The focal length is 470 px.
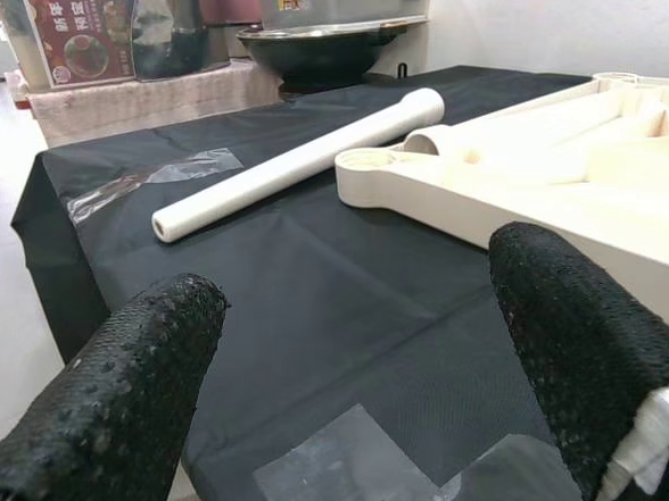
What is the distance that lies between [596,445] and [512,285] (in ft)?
0.106

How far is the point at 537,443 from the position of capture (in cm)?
19.1

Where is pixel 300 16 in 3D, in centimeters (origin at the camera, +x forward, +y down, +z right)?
(98.3, -50.3, -7.2)

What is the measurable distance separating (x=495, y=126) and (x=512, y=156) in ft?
0.145

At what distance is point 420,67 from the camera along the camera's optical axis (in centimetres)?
111.6

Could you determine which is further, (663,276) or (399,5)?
(399,5)

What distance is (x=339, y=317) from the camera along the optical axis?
0.887 feet

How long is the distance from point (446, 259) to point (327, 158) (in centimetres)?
19.1

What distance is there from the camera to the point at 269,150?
0.529m

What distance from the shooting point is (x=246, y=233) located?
367 mm

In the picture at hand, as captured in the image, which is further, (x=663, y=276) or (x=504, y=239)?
(x=663, y=276)

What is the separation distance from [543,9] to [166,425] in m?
1.003

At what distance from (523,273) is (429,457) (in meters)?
0.129

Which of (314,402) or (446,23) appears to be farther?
(446,23)

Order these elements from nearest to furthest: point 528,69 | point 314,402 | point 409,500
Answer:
point 409,500, point 314,402, point 528,69

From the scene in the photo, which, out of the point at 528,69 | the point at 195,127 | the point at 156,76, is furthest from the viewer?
the point at 156,76

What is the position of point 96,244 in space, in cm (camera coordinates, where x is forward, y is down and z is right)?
(36.9, -0.5, -19.2)

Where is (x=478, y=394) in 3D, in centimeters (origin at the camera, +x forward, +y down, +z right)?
(21.5, 6.7, 6.7)

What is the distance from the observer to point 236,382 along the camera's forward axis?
229 mm

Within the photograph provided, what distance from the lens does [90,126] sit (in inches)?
41.27

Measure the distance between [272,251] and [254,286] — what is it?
4.7 cm

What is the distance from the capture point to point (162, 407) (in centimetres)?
7.1

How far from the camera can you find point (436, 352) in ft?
0.791
